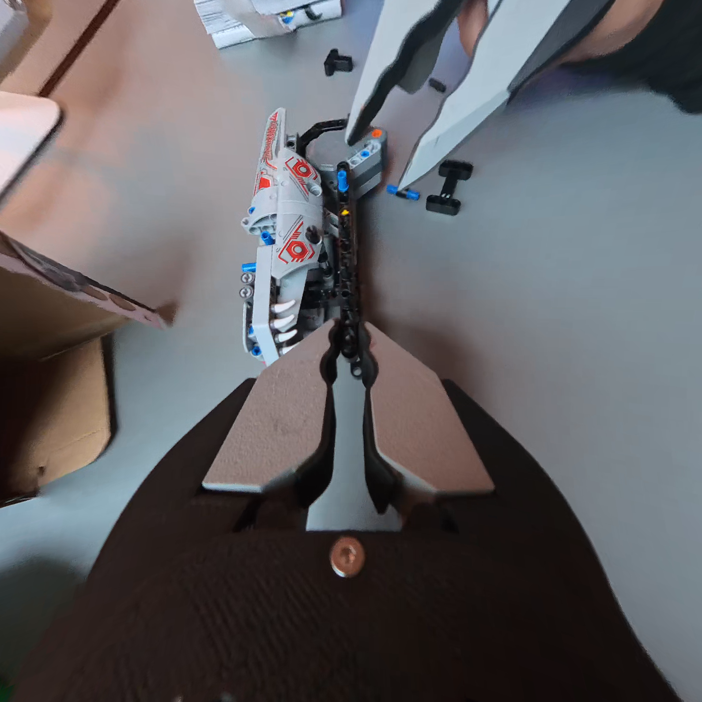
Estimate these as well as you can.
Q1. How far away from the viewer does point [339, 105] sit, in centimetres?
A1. Somewhere near 25.1 centimetres.

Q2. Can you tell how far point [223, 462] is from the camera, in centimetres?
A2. Approximately 6.9 centimetres.

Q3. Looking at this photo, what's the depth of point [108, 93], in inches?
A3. The depth is 11.6 inches.

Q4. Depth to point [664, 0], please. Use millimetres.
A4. About 164 millimetres.

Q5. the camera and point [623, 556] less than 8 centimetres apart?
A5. Nope

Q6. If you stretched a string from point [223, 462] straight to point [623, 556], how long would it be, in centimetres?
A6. roughly 18.9 centimetres

